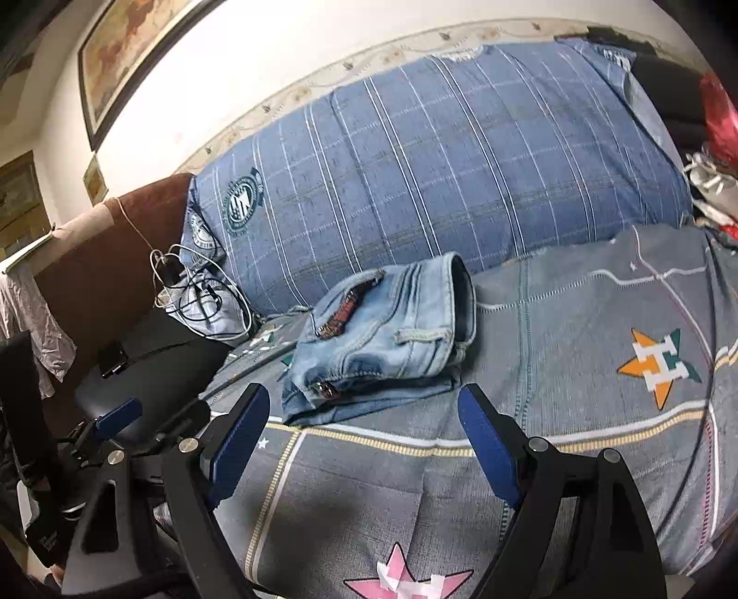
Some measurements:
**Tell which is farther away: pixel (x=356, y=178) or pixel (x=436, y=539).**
pixel (x=356, y=178)

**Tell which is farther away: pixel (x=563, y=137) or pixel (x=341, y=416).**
pixel (x=563, y=137)

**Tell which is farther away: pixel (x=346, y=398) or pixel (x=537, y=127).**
pixel (x=537, y=127)

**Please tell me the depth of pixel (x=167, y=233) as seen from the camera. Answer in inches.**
27.0in

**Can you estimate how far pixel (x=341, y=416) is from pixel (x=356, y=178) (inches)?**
15.5in

